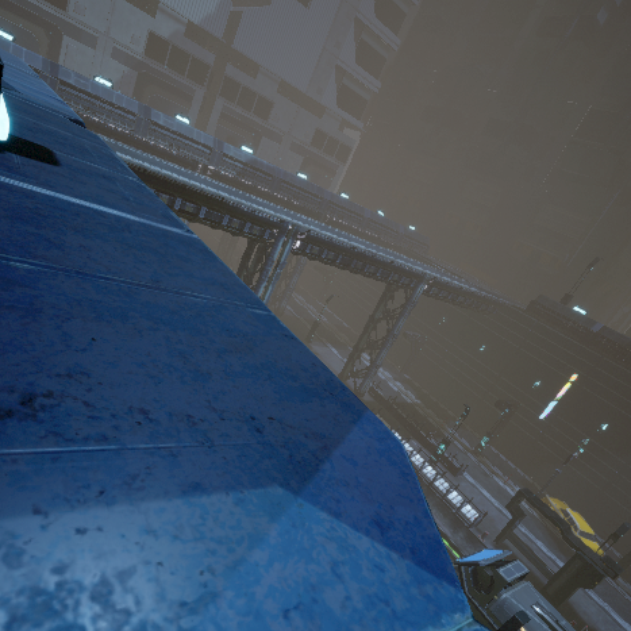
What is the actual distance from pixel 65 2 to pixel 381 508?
61685 mm

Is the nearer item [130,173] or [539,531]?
[130,173]

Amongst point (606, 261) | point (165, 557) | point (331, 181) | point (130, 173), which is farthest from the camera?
point (331, 181)

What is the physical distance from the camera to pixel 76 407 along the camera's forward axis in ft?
2.73

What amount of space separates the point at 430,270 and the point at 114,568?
3692 centimetres

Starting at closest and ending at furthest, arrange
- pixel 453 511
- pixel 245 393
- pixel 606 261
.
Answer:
pixel 245 393 < pixel 453 511 < pixel 606 261

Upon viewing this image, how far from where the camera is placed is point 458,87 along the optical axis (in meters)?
65.6

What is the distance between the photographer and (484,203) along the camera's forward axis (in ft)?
207

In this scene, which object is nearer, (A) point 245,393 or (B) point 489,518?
(A) point 245,393

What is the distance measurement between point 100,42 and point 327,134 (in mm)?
32657

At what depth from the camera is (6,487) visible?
2.00ft

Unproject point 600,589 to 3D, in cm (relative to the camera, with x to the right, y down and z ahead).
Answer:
(1819, 1759, 2685)

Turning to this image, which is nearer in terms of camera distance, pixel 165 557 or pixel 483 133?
pixel 165 557

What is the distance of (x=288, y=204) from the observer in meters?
42.2

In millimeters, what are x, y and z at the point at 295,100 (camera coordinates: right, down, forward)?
(-3205, -31552, 67875)

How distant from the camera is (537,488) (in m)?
36.8

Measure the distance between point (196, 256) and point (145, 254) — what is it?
364 mm

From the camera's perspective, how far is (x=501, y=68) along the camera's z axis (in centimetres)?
6544

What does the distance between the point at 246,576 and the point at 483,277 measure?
2542 inches

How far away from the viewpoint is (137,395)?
0.96 metres

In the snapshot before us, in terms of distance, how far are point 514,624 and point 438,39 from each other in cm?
8056

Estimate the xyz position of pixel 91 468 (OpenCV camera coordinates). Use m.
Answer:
(-0.39, 0.27, 0.71)

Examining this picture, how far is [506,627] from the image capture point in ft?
42.6
